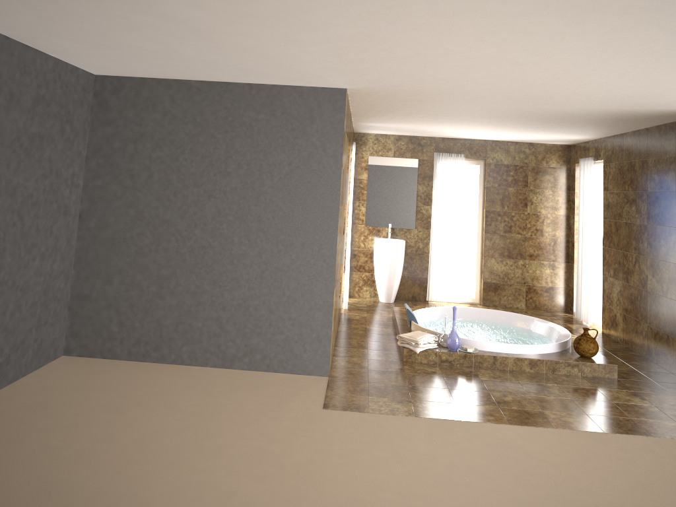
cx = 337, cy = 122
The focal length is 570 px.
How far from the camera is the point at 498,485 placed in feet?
10.5

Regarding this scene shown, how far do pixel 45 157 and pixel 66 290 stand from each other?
127 centimetres

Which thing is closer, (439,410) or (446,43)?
(446,43)

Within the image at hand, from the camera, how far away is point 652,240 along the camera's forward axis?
6.15 metres

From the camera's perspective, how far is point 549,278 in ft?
28.0

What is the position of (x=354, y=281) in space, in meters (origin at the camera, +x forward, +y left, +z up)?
(8.67, -0.26, -2.42)

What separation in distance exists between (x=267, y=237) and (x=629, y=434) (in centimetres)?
310

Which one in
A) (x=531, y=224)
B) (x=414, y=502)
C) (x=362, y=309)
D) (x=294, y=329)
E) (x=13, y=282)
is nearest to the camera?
(x=414, y=502)

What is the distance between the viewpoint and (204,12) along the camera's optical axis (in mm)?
3113

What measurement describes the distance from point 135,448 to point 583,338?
13.7ft

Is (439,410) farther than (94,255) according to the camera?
No

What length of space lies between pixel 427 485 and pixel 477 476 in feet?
1.13

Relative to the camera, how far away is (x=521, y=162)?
8.77 metres

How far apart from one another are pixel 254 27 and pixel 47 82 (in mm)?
2147

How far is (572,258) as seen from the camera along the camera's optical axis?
27.7 ft

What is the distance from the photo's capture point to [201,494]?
9.57 feet

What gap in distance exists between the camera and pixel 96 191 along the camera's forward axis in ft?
16.9

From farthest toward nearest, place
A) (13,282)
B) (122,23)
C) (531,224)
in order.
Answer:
(531,224), (13,282), (122,23)

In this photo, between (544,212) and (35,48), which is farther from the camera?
(544,212)

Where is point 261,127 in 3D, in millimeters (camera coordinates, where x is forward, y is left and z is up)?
(5144, 693, -43)

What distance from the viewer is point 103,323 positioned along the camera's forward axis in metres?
5.00

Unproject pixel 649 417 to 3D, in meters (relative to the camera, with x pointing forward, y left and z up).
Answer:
(4.39, -2.39, -2.27)

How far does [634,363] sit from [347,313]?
3298 mm
